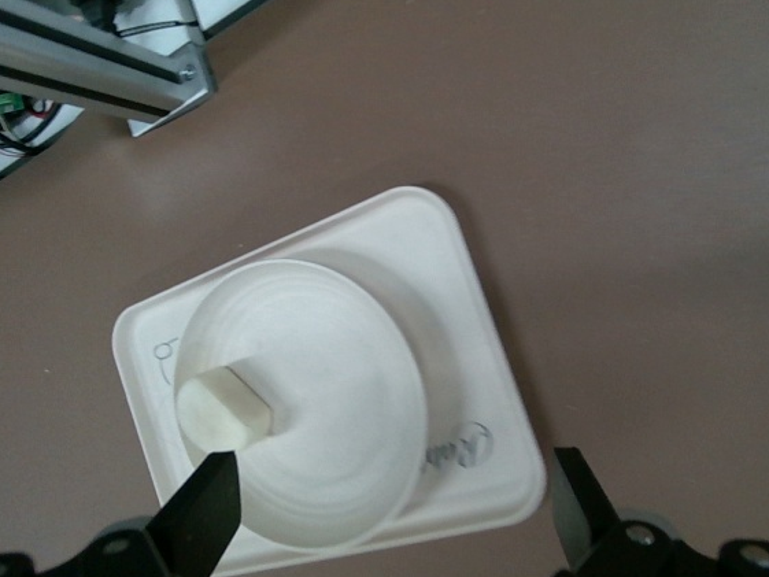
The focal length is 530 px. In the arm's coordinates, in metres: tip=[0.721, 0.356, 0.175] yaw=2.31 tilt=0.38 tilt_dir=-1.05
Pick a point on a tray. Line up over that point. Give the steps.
Tray: pixel (455, 278)
Spot straight below the gripper: (514, 352)
Gap right in the image ≈ -0.037 m
Gap up in the image ≈ 0.044 m
Image right, in the arm's axes = (cos(yaw), sin(yaw)) = (cos(2.31), sin(2.31)) = (-0.674, 0.739)
Image up, in the arm's axes = (-sin(yaw), cos(yaw)) = (-0.739, -0.674)
Move = gap right * image right + gap up * image up = -0.037 * (-0.674, 0.739) + 0.044 * (-0.739, -0.674) = (-0.008, -0.057) m
Target = tip + move = (0.721, 0.356) + (-0.008, -0.057) = (0.713, 0.299) m
Length of the move = sqrt((-0.008)^2 + (-0.057)^2) = 0.058 m
Lined up to begin with (within 0.02 m)? 0.058 >= 0.02, so no
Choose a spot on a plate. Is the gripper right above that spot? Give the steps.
Plate: pixel (333, 387)
Spot straight below the gripper: (514, 352)
Gap right in the image ≈ -0.126 m
Gap up in the image ≈ -0.031 m
Image right, in the arm's axes = (cos(yaw), sin(yaw)) = (cos(2.31), sin(2.31)) = (-0.674, 0.739)
Image up, in the arm's axes = (-sin(yaw), cos(yaw)) = (-0.739, -0.674)
Move = gap right * image right + gap up * image up = -0.126 * (-0.674, 0.739) + (-0.031) * (-0.739, -0.674) = (0.108, -0.072) m
Target = tip + move = (0.721, 0.356) + (0.108, -0.072) = (0.829, 0.284) m
Length of the move = sqrt(0.108^2 + (-0.072)^2) = 0.130 m
Lined up (within 0.02 m)? 0.130 >= 0.02, so no
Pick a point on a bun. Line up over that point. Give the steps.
Bun: pixel (222, 407)
Spot straight below the gripper: (514, 352)
Gap right in the image ≈ -0.186 m
Gap up in the image ≈ -0.040 m
Image right, in the arm's axes = (cos(yaw), sin(yaw)) = (cos(2.31), sin(2.31)) = (-0.674, 0.739)
Image up, in the arm's axes = (-sin(yaw), cos(yaw)) = (-0.739, -0.674)
Move = gap right * image right + gap up * image up = -0.186 * (-0.674, 0.739) + (-0.040) * (-0.739, -0.674) = (0.155, -0.110) m
Target = tip + move = (0.721, 0.356) + (0.155, -0.110) = (0.876, 0.246) m
Length of the move = sqrt(0.155^2 + (-0.110)^2) = 0.190 m
Lined up to begin with (within 0.02 m)? 0.190 >= 0.02, so no
